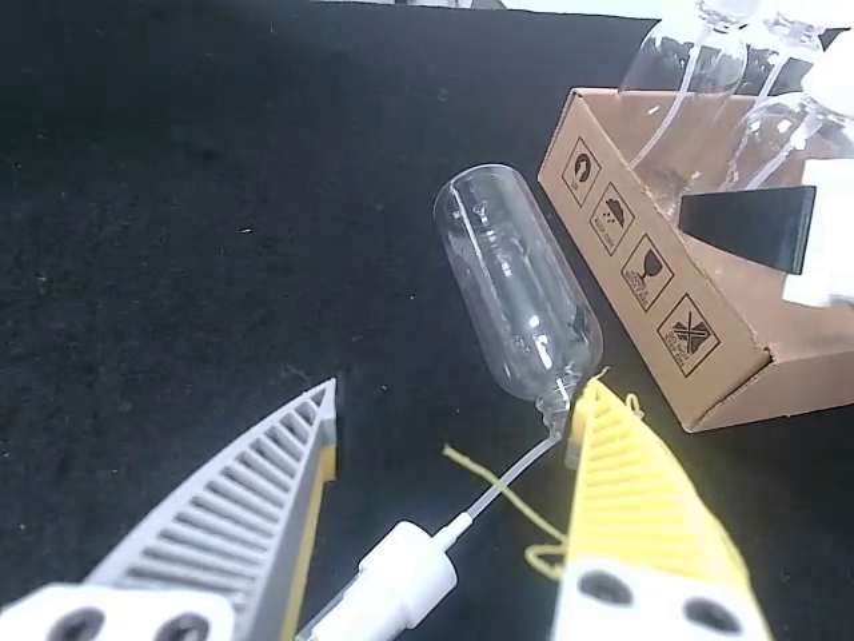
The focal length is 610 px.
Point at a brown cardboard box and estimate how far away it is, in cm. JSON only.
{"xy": [734, 354], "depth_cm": 20.5}
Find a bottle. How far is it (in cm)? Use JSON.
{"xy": [538, 330], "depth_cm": 21.1}
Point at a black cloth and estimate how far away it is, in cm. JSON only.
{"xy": [223, 167], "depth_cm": 26.8}
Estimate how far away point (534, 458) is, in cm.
20.6
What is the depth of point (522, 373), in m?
0.211
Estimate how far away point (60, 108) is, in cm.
27.1
